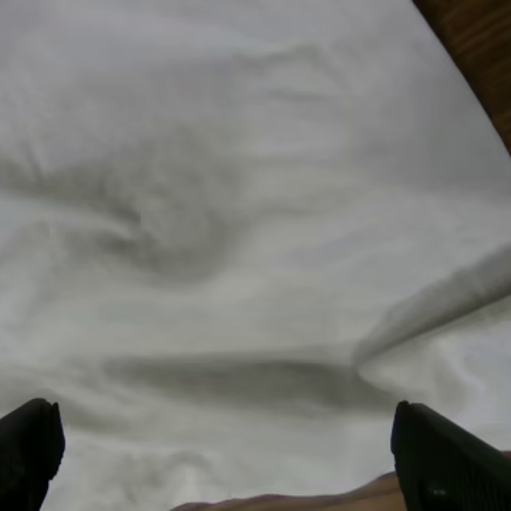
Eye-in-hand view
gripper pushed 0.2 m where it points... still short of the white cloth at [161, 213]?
No.
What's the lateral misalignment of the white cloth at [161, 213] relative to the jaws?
About 1.0 in left.
